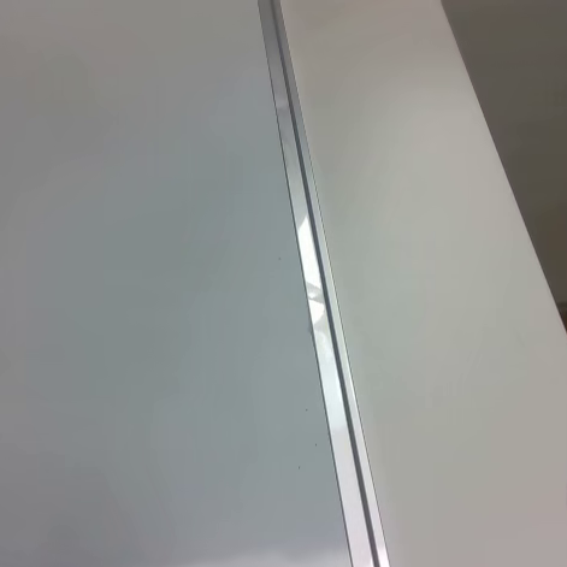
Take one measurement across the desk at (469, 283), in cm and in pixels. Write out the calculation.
Actual size ≈ 12.4 cm
Endpoints: (339, 306), (542, 271)
Size in the image = √((542 - 339)² + (306 - 271)²) = 206 px
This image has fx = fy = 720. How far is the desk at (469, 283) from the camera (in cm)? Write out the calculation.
Distance = focal length · actual size / size in the image = 720 · 12.4 / 206 = 43.3 cm
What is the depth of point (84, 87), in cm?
52.8
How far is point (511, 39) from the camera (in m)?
0.872
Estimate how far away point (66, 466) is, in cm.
35.0
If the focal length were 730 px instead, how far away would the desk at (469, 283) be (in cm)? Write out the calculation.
Distance = focal length · actual size / size in the image = 730 · 12.4 / 206 = 43.9 cm
